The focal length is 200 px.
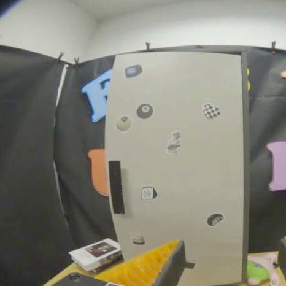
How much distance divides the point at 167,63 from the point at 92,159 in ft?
2.81

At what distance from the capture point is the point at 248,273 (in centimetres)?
51.4

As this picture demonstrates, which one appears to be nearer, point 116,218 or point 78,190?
point 116,218

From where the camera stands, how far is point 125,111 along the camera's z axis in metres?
0.53

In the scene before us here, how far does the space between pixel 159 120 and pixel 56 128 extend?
3.513 ft

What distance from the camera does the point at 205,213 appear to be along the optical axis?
46.8cm

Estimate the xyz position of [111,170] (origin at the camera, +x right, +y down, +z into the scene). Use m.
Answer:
(-0.084, 0.078, 0.517)

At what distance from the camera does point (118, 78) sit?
54.0 centimetres

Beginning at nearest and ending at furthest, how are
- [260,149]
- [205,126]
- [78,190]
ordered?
[205,126] → [260,149] → [78,190]

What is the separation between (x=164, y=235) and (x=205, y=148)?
287mm

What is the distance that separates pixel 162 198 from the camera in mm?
492

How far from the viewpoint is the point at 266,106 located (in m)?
0.93

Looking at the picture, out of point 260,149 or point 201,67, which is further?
point 260,149

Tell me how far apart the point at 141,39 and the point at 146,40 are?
52 millimetres

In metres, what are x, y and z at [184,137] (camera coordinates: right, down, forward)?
(0.103, -0.017, 0.491)

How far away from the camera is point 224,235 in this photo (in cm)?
45.6

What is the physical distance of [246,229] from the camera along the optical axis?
44.4 centimetres
